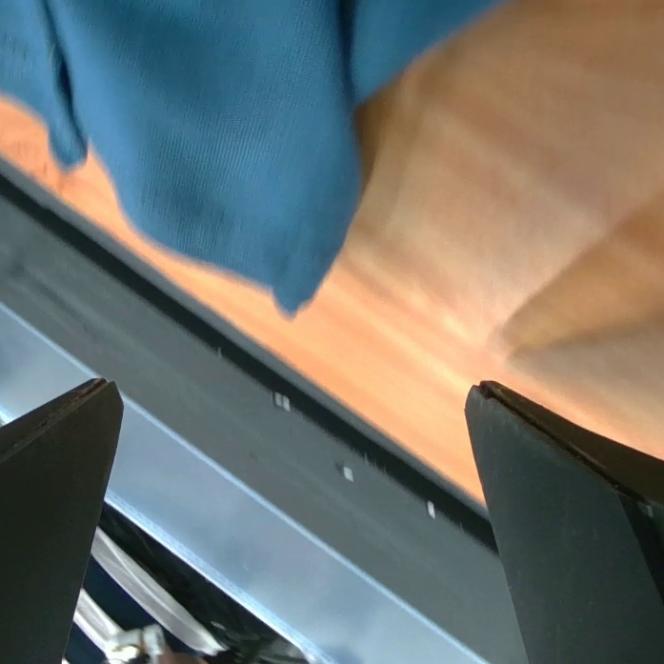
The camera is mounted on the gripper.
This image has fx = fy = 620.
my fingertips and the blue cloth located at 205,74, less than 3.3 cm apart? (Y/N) N
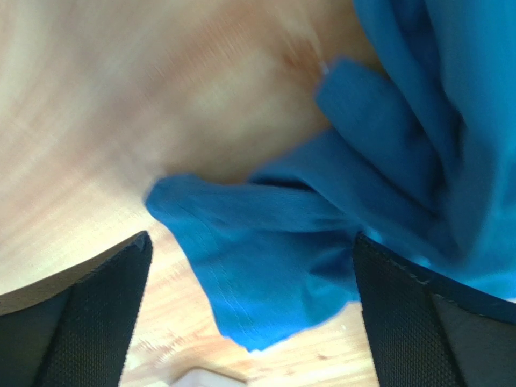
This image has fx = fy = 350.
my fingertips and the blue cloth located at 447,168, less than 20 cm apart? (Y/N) Y
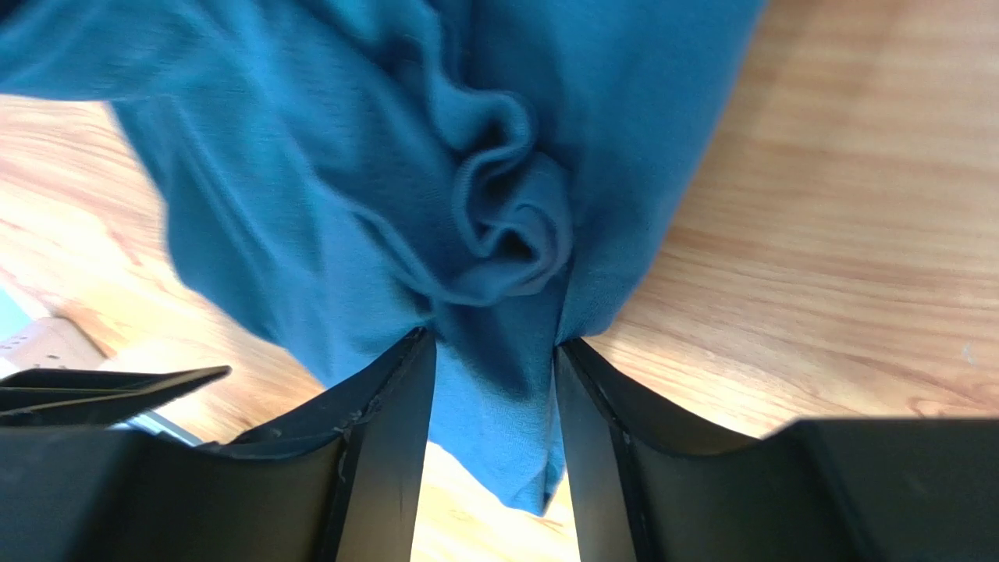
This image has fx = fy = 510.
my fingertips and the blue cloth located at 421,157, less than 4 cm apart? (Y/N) N
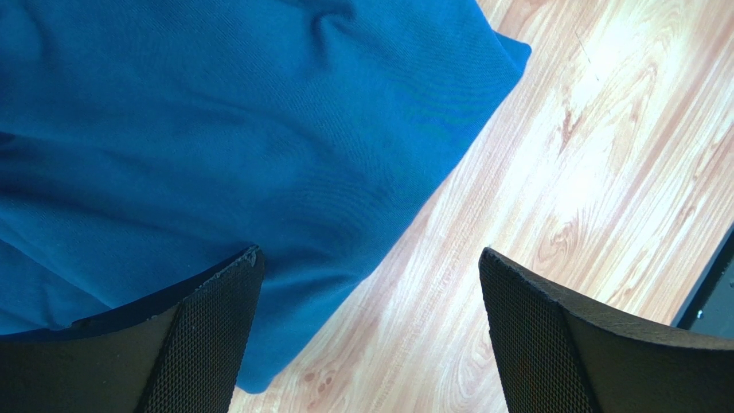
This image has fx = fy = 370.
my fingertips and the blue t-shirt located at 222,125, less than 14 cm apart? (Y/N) Y
